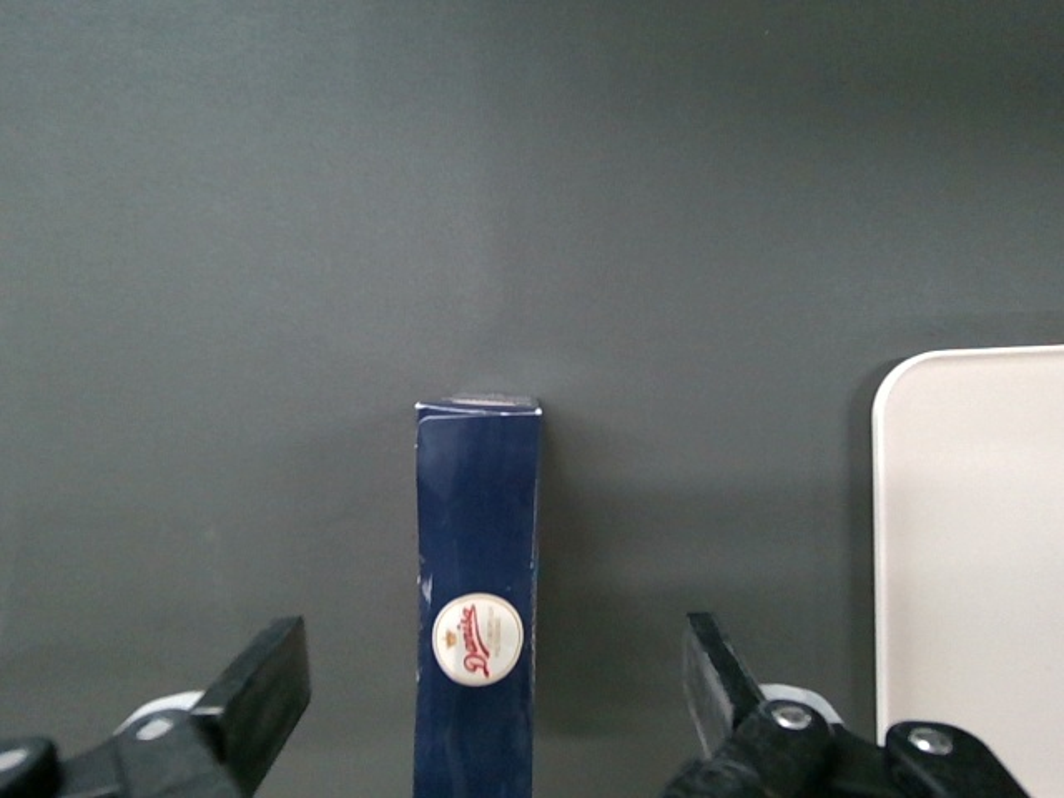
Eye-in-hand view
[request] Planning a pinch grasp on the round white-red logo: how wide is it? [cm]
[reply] About 3.0 cm, judging by the image.
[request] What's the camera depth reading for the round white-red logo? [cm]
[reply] The depth is 21.3 cm.
